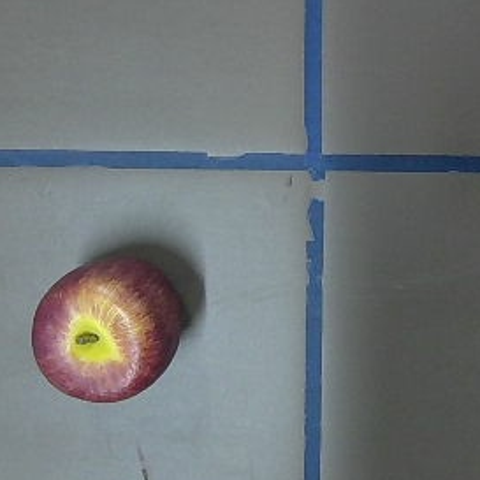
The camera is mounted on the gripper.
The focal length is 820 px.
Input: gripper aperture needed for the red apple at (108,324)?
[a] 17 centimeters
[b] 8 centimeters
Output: b
